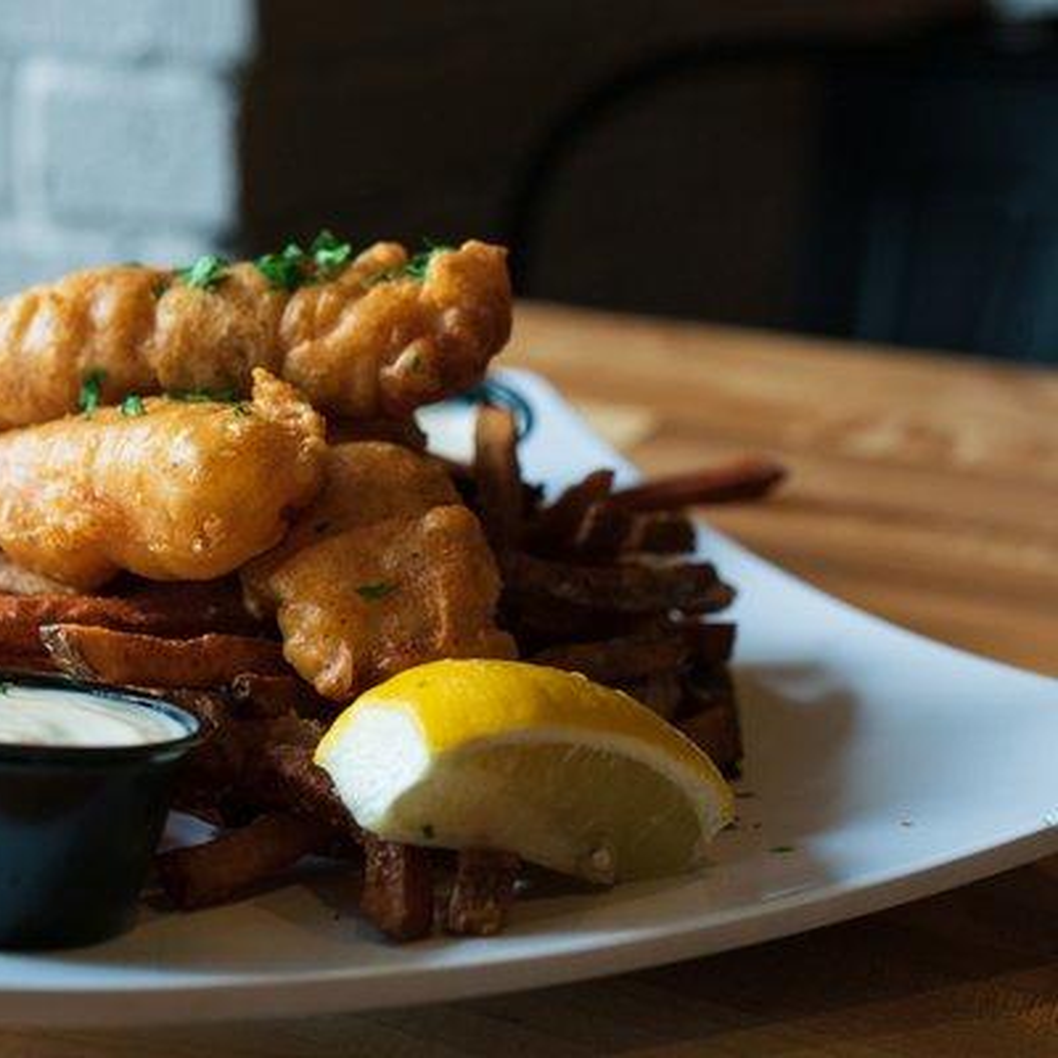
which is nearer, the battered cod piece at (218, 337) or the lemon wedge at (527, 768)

lemon wedge

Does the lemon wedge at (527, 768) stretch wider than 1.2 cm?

Yep

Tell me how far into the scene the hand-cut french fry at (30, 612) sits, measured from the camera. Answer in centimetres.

59

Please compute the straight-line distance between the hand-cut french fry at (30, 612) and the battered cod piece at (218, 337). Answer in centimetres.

7

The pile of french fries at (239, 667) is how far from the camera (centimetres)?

58

